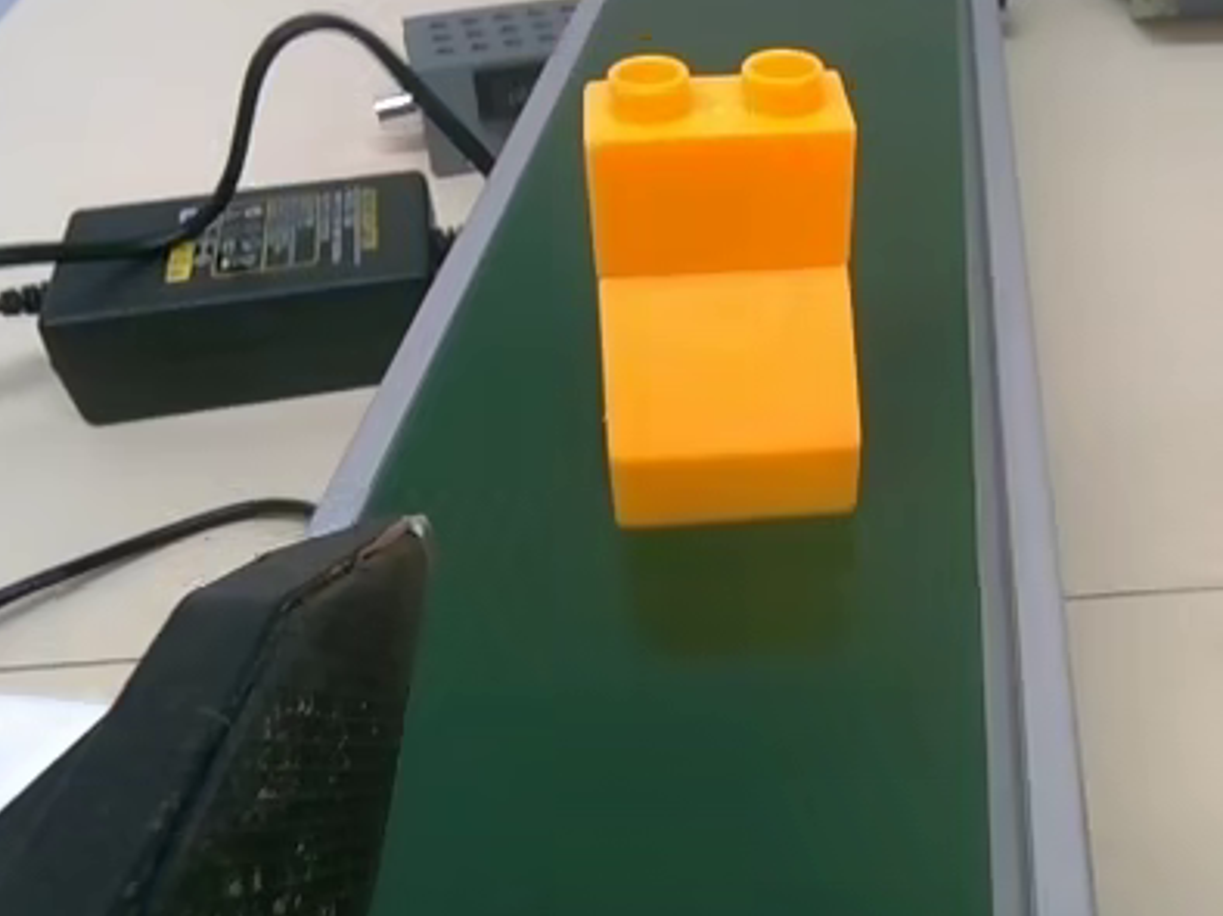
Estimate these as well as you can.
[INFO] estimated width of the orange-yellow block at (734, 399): 3cm
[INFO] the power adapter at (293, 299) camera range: 28cm
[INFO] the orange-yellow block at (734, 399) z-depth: 15cm
